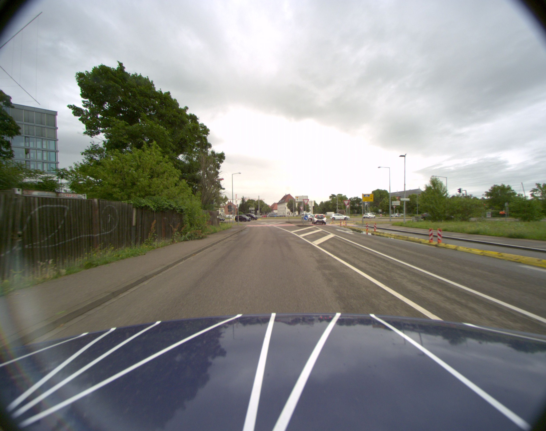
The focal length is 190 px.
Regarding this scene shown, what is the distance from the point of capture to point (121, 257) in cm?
689

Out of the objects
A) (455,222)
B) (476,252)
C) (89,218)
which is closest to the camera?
(89,218)

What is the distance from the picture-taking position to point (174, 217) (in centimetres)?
1139

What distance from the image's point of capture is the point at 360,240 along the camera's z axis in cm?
1116

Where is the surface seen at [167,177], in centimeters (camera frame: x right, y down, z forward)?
(-813, -304, 1456)

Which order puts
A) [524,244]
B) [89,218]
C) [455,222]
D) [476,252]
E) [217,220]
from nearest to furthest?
1. [89,218]
2. [476,252]
3. [524,244]
4. [217,220]
5. [455,222]

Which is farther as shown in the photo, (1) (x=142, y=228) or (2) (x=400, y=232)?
(2) (x=400, y=232)

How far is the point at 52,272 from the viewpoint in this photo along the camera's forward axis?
485cm

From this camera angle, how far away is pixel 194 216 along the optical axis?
13.1m

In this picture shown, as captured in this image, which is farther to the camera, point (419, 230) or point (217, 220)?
point (217, 220)

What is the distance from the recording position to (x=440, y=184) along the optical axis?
25.4 meters

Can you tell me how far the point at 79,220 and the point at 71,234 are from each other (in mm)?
471

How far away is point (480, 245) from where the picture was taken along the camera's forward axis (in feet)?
31.3

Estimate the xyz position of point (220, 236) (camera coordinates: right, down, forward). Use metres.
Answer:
(-4.21, 1.45, 15.14)

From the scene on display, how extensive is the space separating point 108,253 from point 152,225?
7.15 feet

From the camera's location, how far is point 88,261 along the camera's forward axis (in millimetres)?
5832

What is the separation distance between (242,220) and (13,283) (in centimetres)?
4309

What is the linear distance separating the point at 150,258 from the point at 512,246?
15432mm

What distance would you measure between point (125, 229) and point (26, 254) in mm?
3114

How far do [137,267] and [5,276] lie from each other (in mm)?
2448

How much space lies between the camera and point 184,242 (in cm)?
1132

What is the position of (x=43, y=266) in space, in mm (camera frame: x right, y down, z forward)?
(-5665, 1204, 4715)
